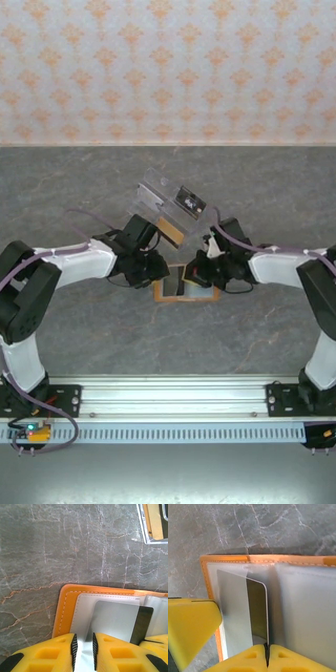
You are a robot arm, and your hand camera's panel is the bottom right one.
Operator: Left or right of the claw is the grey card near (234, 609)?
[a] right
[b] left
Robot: b
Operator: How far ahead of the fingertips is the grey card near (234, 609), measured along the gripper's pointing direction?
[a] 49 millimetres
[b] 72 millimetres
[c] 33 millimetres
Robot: c
